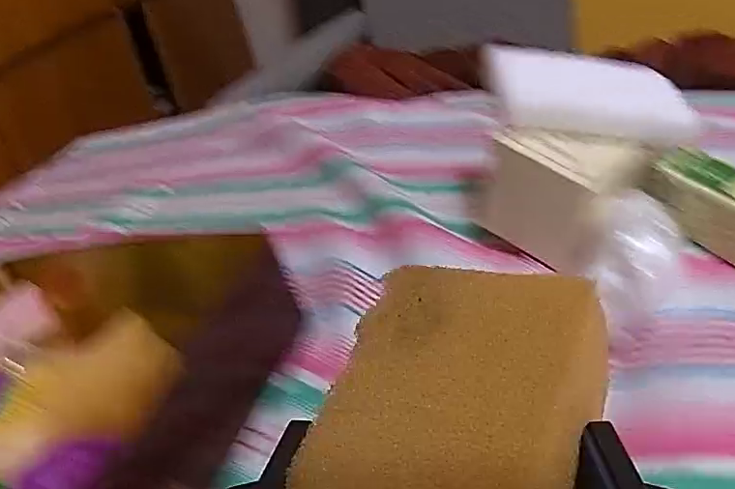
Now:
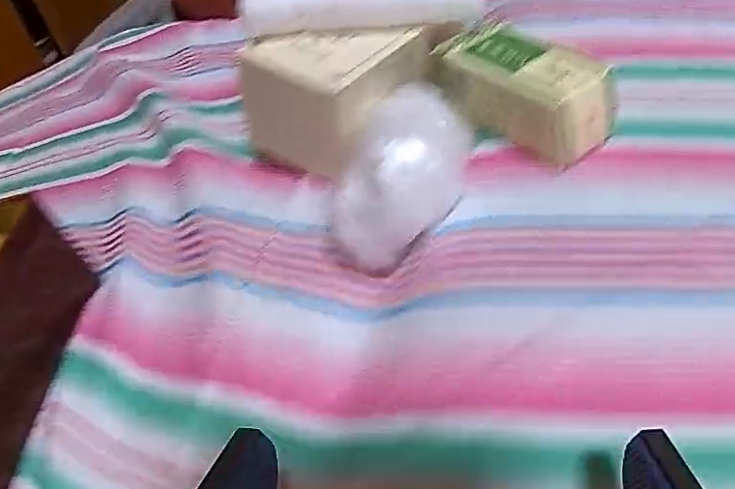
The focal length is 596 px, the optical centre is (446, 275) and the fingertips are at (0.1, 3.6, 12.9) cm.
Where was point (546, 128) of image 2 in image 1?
out of view
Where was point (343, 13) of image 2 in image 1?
[584, 121]
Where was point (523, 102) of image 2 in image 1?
[731, 217]
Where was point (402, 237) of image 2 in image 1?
[640, 318]
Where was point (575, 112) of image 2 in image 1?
out of view
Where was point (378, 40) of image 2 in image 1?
[612, 150]
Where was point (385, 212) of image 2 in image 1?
[631, 297]
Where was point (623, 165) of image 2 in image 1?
out of view
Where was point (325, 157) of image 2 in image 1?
[554, 243]
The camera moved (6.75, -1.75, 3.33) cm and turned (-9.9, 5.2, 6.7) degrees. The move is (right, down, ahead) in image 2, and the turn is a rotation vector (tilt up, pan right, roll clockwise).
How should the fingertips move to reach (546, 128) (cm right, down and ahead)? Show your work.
Same point in image 1: out of view, so can't triangulate
Depth ≈ 20.2 cm
Right of the camera ≈ 3.5 cm
Down from the camera ≈ -5.1 cm
From the fingertips = (right, down, depth) - fingertips = (3.5, -5.1, 20.2) - (0.1, 3.6, 12.9) = (3.4, -8.7, 7.3) cm
If I closed now, would that point be between the fingertips? no
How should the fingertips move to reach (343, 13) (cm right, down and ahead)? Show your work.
Same point in image 1: (584, 121)
Lens distortion: too large to triangulate
Depth ≈ 21.1 cm
Right of the camera ≈ -4.0 cm
Down from the camera ≈ -10.1 cm
From the fingertips = (right, down, depth) - fingertips = (-4.0, -10.1, 21.1) - (0.1, 3.6, 12.9) = (-4.1, -13.7, 8.2) cm
If I closed now, would that point be between the fingertips? no
